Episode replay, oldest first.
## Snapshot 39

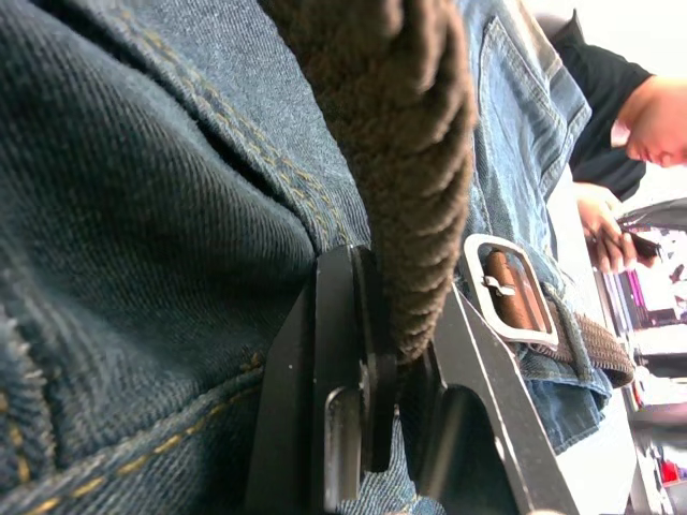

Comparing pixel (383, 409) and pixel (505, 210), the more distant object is pixel (505, 210).
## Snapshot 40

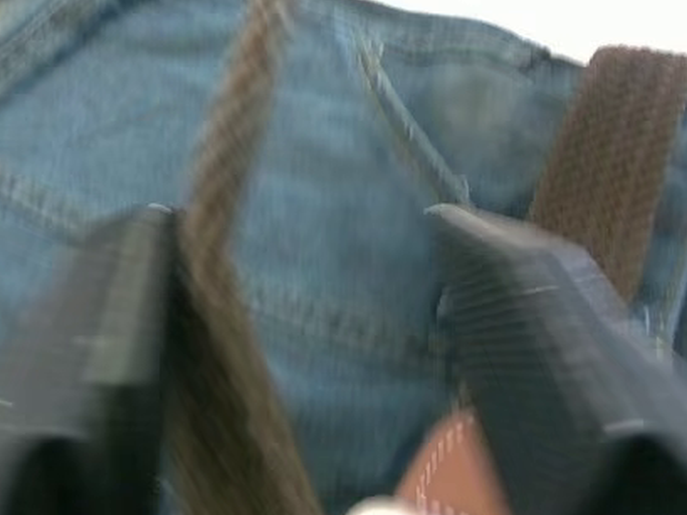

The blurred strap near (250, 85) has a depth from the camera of 3.4 in.
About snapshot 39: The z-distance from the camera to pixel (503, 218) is 8.0 in.
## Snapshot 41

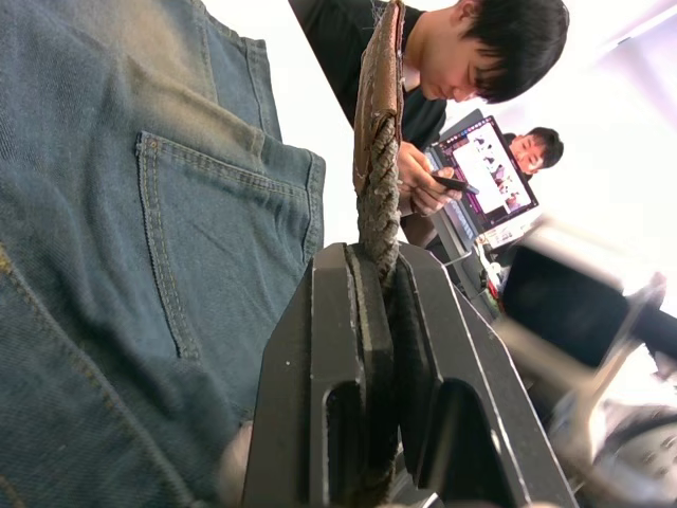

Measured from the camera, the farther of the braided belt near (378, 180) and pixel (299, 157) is pixel (299, 157).
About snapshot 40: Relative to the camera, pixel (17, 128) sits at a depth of 9.4 in.
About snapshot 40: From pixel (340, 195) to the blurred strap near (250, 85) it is 5.6 in.
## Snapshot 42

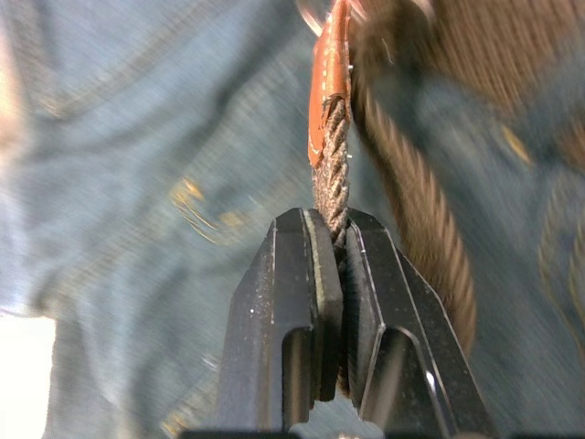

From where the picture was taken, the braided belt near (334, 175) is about 3.1 in away.
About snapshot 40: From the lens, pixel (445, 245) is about 3.8 in away.
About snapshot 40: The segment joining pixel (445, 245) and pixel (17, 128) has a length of 8.1 in.
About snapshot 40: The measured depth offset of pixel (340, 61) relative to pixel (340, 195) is 1.8 in.
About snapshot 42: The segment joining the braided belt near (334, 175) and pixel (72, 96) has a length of 8.0 in.
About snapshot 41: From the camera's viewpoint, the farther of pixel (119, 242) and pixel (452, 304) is pixel (119, 242).
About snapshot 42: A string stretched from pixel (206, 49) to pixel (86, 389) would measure 7.7 in.
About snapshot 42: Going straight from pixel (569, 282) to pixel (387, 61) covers 3.2 in.
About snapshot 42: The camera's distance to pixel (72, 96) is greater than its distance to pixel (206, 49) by 2.1 in.
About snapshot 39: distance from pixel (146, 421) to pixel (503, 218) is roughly 7.2 in
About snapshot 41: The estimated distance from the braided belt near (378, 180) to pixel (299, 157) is 12.1 in.
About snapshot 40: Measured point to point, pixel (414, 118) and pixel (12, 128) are 6.0 in apart.
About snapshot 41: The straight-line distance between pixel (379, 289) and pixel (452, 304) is 0.5 in.
